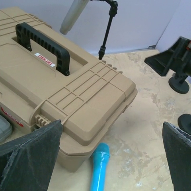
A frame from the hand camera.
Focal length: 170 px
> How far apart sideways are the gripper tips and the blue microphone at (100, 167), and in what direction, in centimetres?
left 4.7 centimetres
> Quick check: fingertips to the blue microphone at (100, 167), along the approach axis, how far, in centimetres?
7.9 centimetres
